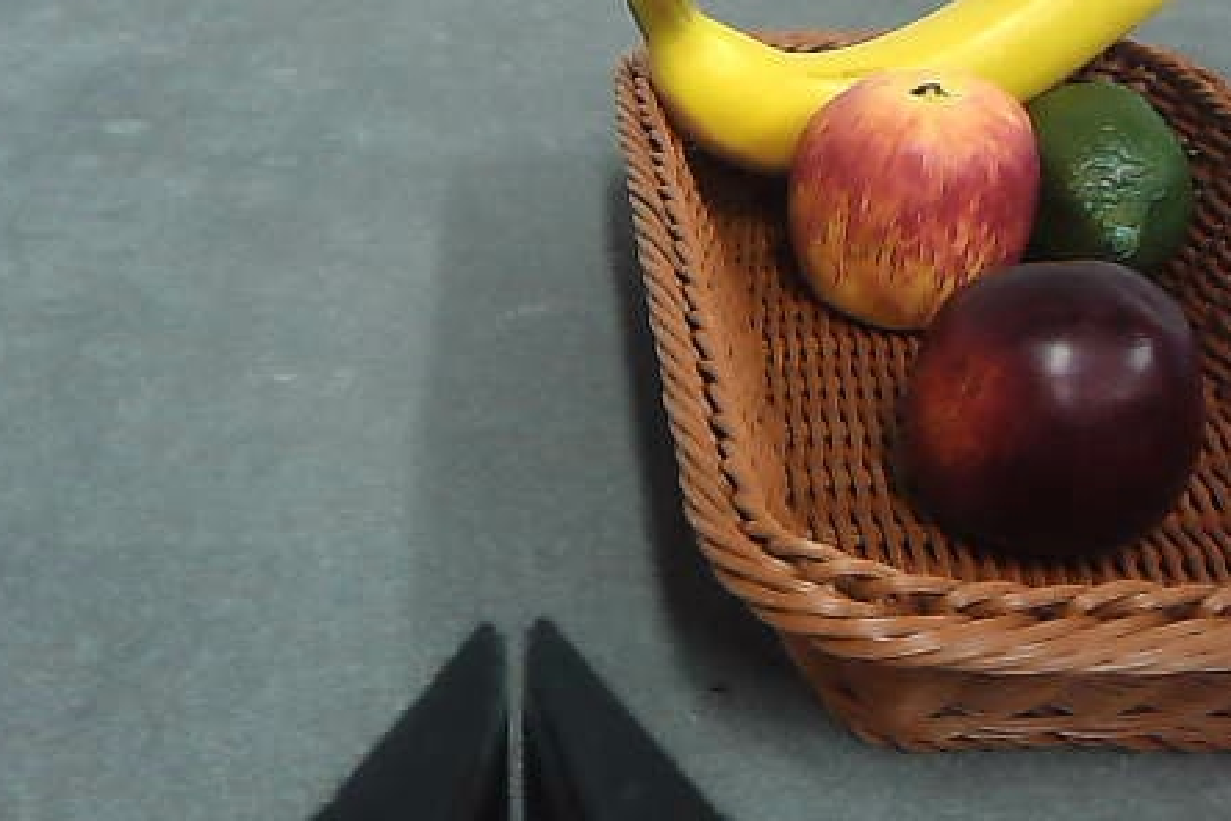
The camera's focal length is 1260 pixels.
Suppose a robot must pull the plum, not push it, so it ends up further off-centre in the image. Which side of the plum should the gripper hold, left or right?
right
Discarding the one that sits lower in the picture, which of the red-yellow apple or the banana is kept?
the banana
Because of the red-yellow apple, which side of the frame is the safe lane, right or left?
left
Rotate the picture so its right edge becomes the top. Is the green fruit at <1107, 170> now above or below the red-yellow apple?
above
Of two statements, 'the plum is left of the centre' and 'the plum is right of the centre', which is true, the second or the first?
the second
